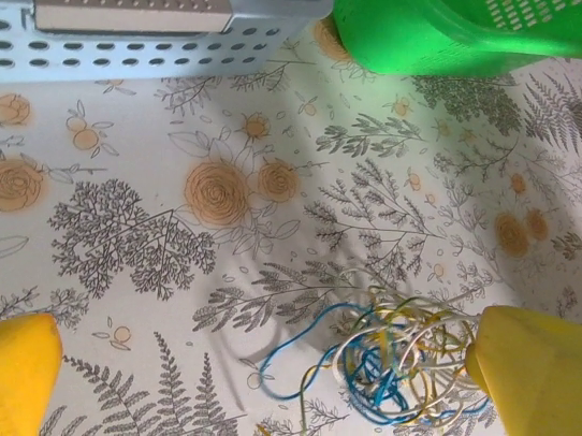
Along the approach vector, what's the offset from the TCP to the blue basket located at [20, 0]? 8.8 centimeters
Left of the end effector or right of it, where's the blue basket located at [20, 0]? Left
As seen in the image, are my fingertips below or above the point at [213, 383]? Above
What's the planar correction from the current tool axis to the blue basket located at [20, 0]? 8.6 centimeters left, 6.5 centimeters up
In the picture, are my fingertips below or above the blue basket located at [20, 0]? Below
